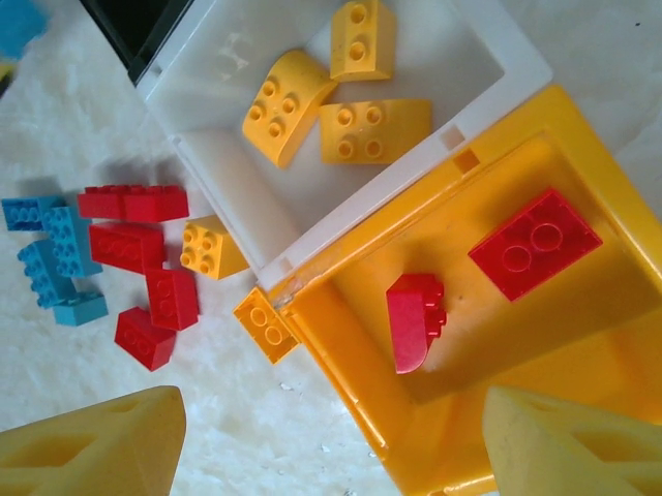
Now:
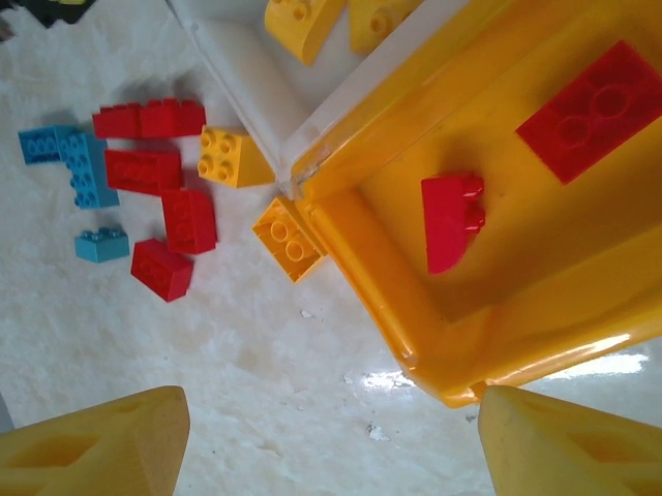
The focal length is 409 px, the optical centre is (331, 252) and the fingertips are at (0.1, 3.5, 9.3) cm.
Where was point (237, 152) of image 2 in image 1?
[218, 249]
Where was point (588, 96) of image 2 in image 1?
[528, 229]
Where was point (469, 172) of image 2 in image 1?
[430, 276]
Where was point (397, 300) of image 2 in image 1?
[369, 392]
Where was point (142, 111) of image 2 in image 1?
[126, 197]
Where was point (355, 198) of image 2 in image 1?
[329, 294]
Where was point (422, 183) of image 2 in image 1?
[387, 294]
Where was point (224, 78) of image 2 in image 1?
[206, 183]
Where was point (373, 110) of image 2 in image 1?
[340, 254]
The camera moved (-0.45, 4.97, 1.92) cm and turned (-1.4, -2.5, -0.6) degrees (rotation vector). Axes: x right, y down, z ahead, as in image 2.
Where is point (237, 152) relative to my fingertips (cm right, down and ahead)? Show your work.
Match in image 1: (218, 249)
Lens distortion: small
With the camera's turn undone = (218, 249) rotated by (1.4, 2.5, 0.6) degrees = (237, 238)
Parallax in y = 238 − 152 = 86 px
Pixels from centre = 238 − 252 = -14 px
Depth = (focal length × move down − pixels from centre × move ahead) / parallax = (409 × 4.97 − (-14) × 1.92) / 86 = (2032.73 − (-26.88)) / 86 = 2059.61 / 86 = 23.9 cm
Right of the camera = (x − centre x) × depth / focal length = (237 − 331) × 23.9 / 409 = -5.5 cm
Down from the camera = (y − centre y) × depth / focal length = (152 − 252) × 23.9 / 409 = -5.8 cm
From the fingertips = (right, down, depth) − fingertips = (-5.5, -5.8, 23.9) − (0.1, 3.5, 9.3) = (-5.6, -9.3, 14.6) cm
Between the fingers? no
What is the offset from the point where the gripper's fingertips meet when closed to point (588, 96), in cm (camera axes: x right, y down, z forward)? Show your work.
Match in image 1: (528, 229)
Lens distortion: small
With the camera's turn undone = (528, 229) rotated by (1.4, 2.5, 0.6) degrees = (551, 221)
Parallax in y = 221 − 96 = 125 px
Pixels from centre = 221 − 252 = -31 px
Depth = (focal length × move down − pixels from centre × move ahead) / parallax = (409 × 4.97 − (-31) × 1.92) / 125 = (2032.73 − (-59.52)) / 125 = 2092.25 / 125 = 16.7 cm
Right of the camera ≈ 10.7 cm
Down from the camera ≈ -6.5 cm
From the fingertips = (right, down, depth) − fingertips = (10.7, -6.5, 16.7) − (0.1, 3.5, 9.3) = (10.6, -10.0, 7.4) cm
Between the fingers? no
